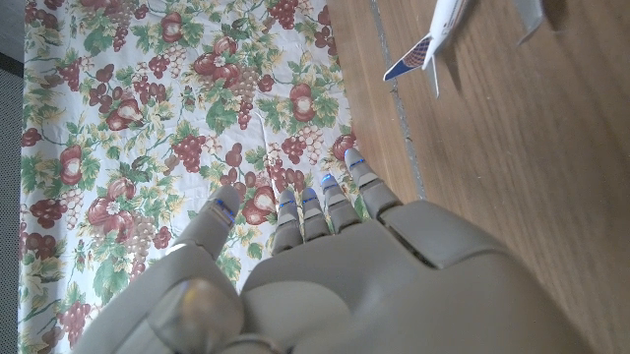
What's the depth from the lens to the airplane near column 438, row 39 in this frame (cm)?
The airplane near column 438, row 39 sits about 15.0 cm away.
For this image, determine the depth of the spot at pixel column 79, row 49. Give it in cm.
Roughly 59.7 cm.
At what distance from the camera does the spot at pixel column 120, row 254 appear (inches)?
Somewhere near 19.5 in.
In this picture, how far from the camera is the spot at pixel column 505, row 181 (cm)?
Depth: 14.0 cm.
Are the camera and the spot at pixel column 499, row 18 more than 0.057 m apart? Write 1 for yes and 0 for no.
1
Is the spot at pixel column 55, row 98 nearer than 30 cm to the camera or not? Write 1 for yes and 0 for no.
0
